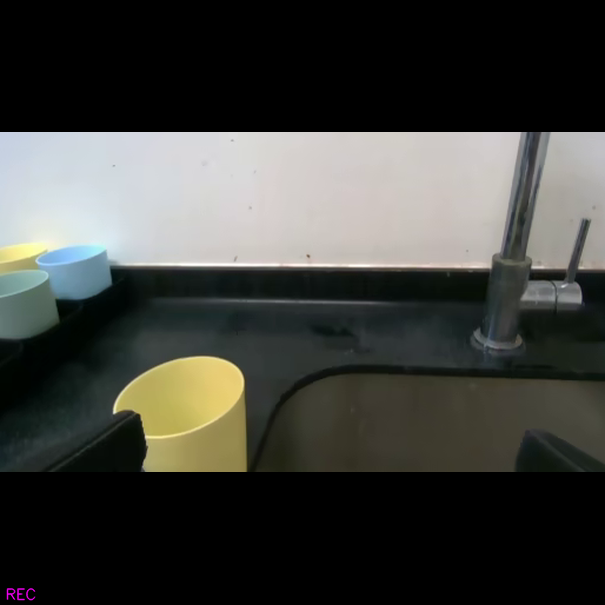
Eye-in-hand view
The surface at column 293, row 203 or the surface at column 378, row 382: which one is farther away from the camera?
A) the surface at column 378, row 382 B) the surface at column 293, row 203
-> B
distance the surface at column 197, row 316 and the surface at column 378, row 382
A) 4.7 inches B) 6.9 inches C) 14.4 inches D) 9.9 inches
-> D
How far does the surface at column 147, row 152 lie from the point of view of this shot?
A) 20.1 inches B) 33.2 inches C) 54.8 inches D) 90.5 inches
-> A
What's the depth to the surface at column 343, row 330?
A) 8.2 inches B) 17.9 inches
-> B
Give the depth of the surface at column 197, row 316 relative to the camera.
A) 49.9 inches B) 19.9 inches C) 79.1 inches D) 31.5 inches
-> B
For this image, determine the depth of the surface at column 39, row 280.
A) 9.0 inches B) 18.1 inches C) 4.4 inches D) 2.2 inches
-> B
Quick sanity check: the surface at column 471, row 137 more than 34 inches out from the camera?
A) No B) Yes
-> A
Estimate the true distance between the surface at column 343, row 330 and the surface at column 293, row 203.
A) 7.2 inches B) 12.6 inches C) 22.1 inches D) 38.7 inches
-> A
